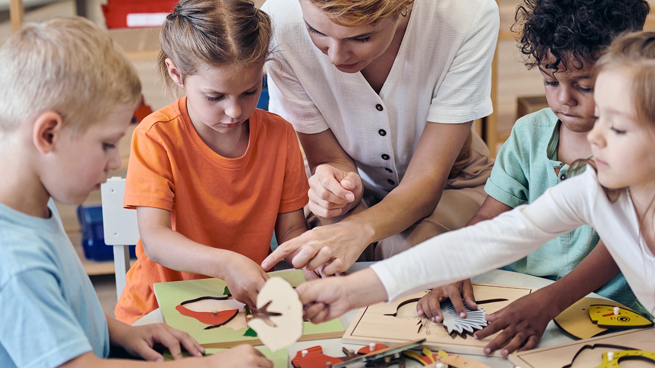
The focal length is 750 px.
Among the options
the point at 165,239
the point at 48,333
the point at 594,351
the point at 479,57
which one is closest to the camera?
the point at 48,333

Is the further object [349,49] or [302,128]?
[302,128]

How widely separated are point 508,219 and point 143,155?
63 cm

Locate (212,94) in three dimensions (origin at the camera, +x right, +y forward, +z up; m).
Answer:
(-0.19, 1.25, 0.15)

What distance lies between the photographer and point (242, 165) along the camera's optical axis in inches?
53.2

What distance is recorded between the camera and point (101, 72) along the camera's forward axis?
87 cm

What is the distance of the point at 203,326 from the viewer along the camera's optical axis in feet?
3.46

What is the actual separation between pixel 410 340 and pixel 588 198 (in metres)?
0.30

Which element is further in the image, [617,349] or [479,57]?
[479,57]

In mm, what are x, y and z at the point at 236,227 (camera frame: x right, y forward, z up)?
(-167, 1367, -80)

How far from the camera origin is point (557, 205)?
0.97 meters

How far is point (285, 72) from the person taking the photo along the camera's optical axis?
151cm

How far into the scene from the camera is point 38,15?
5001 mm

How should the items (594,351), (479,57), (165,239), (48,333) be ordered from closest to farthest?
1. (48,333)
2. (594,351)
3. (165,239)
4. (479,57)

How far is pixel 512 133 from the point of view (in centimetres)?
138

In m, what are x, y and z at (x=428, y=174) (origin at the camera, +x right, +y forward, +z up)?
(0.19, 1.44, 0.02)

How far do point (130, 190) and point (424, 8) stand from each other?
673 mm

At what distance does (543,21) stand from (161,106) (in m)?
2.98

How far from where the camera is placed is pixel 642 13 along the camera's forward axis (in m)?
1.23

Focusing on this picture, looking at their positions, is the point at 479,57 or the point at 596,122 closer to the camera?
the point at 596,122

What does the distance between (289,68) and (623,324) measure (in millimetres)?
792

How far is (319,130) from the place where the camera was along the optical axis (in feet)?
5.09

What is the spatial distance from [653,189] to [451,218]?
1.95 feet
